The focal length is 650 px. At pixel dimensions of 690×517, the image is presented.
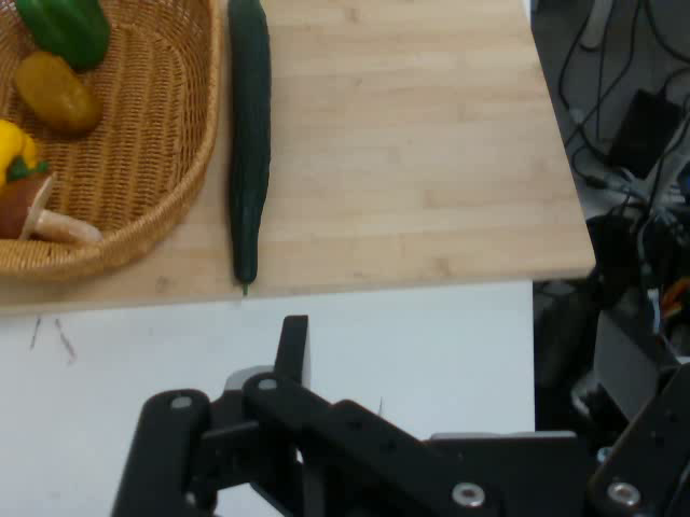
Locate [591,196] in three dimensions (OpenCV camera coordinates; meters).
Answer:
(0.572, -0.143, 1.529)

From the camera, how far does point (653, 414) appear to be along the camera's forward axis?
0.374 ft

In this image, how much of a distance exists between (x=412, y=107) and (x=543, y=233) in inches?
7.14

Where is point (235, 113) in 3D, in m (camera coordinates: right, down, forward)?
(-0.102, -0.134, 0.607)

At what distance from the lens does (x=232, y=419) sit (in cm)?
13.5

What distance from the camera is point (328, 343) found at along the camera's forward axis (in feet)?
1.749

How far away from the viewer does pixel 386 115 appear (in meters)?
0.644

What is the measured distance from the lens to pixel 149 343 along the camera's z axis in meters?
0.530

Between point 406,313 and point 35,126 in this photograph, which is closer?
point 406,313

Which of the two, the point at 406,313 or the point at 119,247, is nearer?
the point at 119,247

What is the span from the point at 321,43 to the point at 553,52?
4.064 feet

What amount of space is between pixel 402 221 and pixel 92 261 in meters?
0.262

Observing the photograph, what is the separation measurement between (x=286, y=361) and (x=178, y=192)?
379 mm

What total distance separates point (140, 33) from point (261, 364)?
0.382 metres

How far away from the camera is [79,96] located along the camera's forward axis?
0.584 metres

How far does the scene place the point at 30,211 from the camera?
502 mm

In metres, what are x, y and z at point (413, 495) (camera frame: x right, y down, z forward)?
(0.010, 0.034, 0.094)

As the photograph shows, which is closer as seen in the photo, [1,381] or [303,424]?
[303,424]

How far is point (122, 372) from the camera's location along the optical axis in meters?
0.518

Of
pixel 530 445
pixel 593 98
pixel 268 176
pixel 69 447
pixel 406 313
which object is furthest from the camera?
pixel 593 98

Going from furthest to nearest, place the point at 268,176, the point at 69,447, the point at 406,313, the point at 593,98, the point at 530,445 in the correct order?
1. the point at 593,98
2. the point at 268,176
3. the point at 406,313
4. the point at 69,447
5. the point at 530,445

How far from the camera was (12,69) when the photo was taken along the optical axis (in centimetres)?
65.2

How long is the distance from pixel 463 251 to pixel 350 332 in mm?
125
